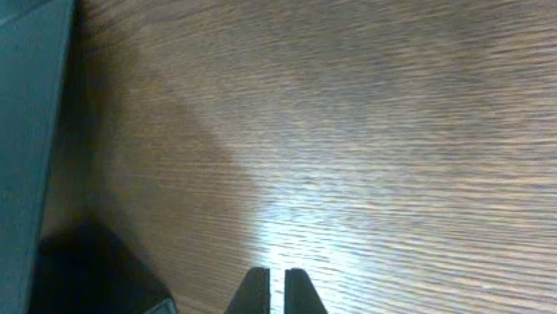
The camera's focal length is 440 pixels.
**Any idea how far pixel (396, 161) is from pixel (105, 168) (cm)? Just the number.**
17.5

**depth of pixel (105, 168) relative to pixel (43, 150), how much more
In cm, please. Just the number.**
5.1

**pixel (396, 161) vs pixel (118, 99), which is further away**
pixel (118, 99)

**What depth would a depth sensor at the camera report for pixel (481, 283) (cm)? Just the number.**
12.9

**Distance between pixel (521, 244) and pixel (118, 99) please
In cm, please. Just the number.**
18.2

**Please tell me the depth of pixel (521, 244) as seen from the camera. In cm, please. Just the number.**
11.8

